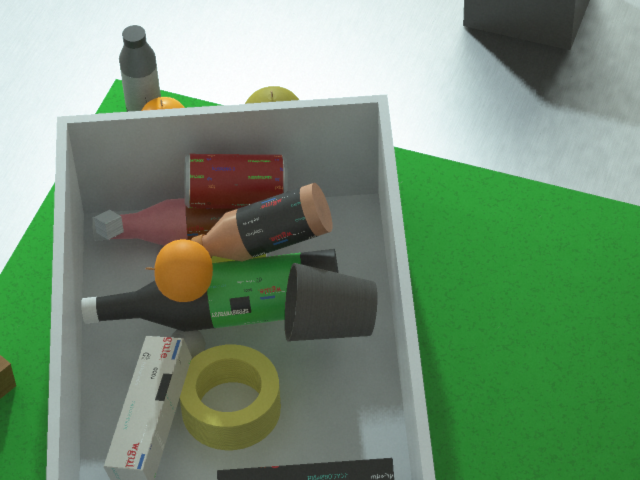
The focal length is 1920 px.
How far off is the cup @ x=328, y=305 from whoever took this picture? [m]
2.13
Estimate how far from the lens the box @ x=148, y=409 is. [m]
2.14
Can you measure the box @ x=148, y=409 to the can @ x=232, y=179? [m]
0.32
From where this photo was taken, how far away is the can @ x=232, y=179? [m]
2.30
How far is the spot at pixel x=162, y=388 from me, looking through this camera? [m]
2.16
